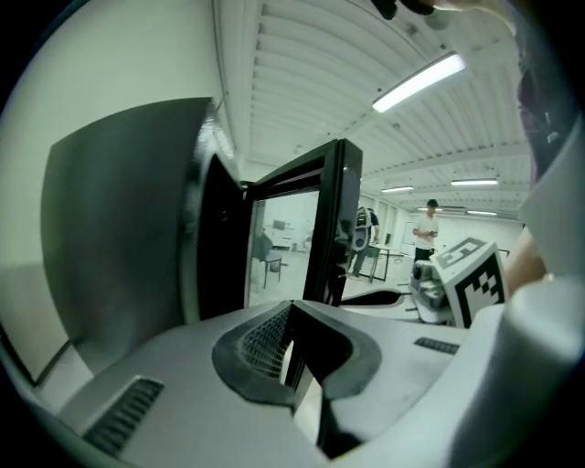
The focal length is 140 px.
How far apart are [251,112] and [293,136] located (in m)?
1.11

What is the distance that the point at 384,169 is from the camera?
346.7cm

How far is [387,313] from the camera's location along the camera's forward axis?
0.11 m

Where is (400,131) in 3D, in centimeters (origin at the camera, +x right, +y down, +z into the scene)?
(200.9, -187.3, 178.9)

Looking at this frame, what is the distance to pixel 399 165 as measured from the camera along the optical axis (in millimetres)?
2964

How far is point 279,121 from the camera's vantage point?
232.9cm

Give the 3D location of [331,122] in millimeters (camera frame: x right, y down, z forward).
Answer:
(758, -2089, 2158)

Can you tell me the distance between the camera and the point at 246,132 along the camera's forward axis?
2.59 metres

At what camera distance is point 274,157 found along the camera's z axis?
161.83 inches

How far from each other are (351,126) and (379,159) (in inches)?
59.31

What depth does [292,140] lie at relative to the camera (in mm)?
3014

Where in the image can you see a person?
(428,228)

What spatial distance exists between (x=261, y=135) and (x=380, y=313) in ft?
12.56

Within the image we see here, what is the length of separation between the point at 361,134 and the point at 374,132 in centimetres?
27.3

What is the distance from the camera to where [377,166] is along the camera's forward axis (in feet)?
11.32

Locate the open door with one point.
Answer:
(334, 228)
